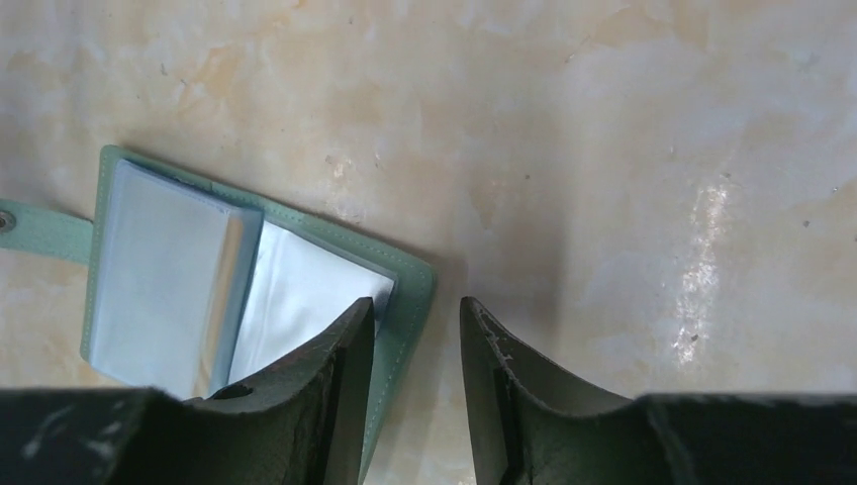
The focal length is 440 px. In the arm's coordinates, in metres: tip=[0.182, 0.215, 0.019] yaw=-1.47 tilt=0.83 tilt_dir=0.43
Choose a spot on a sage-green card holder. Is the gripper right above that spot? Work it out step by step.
Sage-green card holder: pixel (39, 231)
Spot straight below the gripper: (423, 301)
Gap right in the picture ~ -0.192 m
Gap up in the picture ~ 0.019 m
Picture right, in the arm's axes = (cos(yaw), sin(yaw)) = (cos(-1.47), sin(-1.47)) = (0.101, -0.995)
Picture up, in the arm's axes = (-sin(yaw), cos(yaw)) = (0.995, 0.101)
Move = gap right * picture right + gap up * picture up = -0.192 * (0.101, -0.995) + 0.019 * (0.995, 0.101) = (0.000, 0.193) m
Target = tip + move = (0.182, 0.215) + (0.000, 0.193) = (0.182, 0.408) m
Length of the move = sqrt(0.000**2 + 0.193**2) = 0.193 m
Lined up (within 0.02 m)? 0.193 >= 0.02, so no
